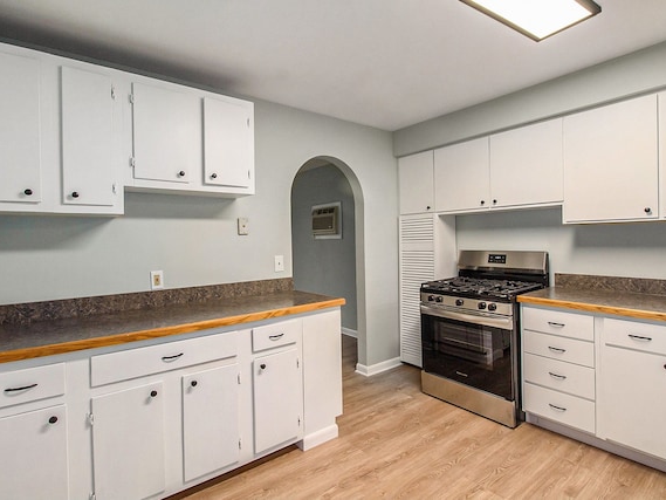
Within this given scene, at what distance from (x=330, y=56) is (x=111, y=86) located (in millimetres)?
1210

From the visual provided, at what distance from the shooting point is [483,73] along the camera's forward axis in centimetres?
242

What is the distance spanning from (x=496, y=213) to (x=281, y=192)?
1.88 m

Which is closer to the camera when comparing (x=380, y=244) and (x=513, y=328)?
(x=513, y=328)

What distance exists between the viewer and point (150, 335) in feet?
5.55

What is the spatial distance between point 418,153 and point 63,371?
314 centimetres

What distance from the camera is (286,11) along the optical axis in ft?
5.68

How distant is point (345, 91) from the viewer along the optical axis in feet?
8.81

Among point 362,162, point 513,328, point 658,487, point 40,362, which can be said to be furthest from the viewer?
point 362,162

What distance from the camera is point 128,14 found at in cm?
173

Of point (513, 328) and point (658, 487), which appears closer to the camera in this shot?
point (658, 487)

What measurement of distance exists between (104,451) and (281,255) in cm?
164

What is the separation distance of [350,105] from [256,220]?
3.98ft

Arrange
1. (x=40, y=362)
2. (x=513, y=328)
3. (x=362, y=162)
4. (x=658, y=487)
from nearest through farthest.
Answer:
(x=40, y=362), (x=658, y=487), (x=513, y=328), (x=362, y=162)

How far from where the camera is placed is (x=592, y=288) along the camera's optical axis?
2.63 metres

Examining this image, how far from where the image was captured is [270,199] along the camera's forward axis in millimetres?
2829

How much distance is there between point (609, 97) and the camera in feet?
7.51

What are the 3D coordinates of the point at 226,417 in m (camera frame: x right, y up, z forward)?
(-0.57, -0.89, 1.95)

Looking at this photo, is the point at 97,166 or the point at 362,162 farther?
the point at 362,162

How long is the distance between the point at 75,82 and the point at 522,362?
3144 millimetres

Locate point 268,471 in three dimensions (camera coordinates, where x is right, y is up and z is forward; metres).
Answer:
(-0.37, -1.27, 2.09)

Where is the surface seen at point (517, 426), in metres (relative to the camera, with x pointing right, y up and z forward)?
(1.28, -1.22, 2.52)

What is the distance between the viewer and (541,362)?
2.43 meters
